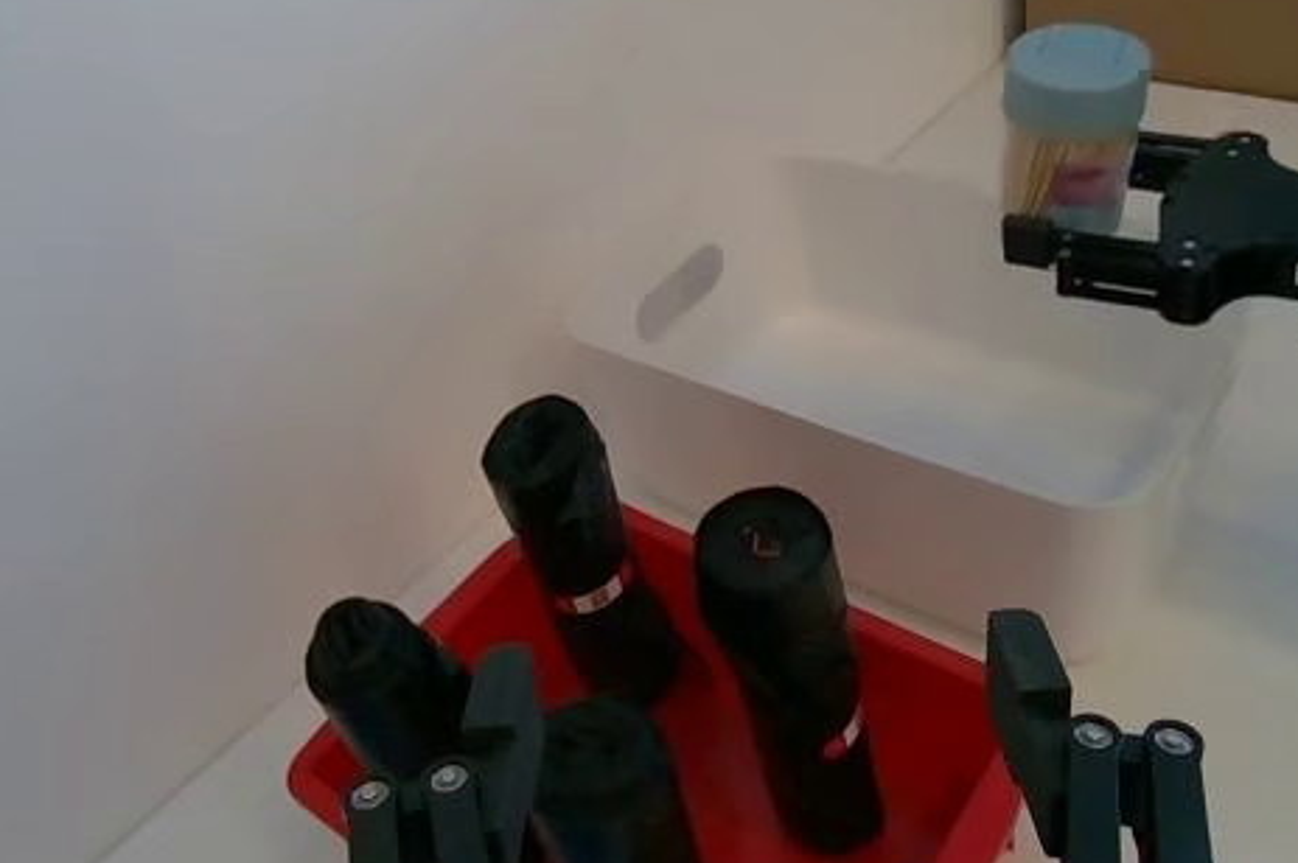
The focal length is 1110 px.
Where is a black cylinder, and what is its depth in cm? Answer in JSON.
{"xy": [763, 556], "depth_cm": 35.2}
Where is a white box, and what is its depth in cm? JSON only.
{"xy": [828, 332], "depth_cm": 69.1}
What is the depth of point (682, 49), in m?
0.647
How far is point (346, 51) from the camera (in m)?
0.477
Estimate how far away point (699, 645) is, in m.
0.498
